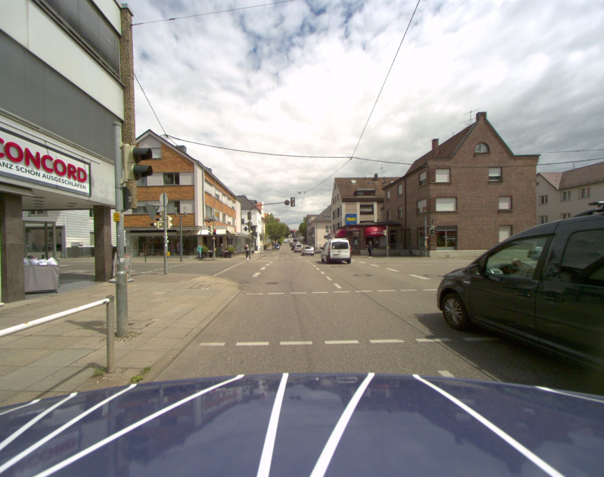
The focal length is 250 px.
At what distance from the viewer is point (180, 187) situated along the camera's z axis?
24543mm

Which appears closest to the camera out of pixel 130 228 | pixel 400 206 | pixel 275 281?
pixel 275 281

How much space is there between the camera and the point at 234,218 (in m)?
42.3

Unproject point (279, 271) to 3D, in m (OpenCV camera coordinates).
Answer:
(-1.38, 1.98, 15.01)

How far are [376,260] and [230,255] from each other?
14960 mm

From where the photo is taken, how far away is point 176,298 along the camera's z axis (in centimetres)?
744

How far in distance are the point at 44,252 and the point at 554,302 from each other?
13727mm

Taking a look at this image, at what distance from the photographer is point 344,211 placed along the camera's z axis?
48805 millimetres

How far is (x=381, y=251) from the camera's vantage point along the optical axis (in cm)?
3337

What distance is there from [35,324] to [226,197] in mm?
33471

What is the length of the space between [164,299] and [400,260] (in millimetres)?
20320

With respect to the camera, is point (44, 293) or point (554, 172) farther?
point (554, 172)

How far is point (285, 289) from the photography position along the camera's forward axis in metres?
9.38

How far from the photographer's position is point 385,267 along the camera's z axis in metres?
16.6

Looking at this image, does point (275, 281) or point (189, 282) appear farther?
point (275, 281)

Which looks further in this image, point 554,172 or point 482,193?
point 554,172

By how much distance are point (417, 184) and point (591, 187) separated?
18812mm

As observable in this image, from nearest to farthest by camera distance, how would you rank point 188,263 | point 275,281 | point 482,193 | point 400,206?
1. point 275,281
2. point 188,263
3. point 482,193
4. point 400,206

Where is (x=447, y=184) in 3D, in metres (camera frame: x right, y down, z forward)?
(14.57, -5.38, 26.70)

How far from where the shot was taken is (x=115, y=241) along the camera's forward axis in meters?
3.83

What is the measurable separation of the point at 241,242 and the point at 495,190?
106ft

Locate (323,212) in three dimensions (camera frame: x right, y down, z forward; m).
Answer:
(5.94, -7.31, 72.86)

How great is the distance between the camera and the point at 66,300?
6.77 meters
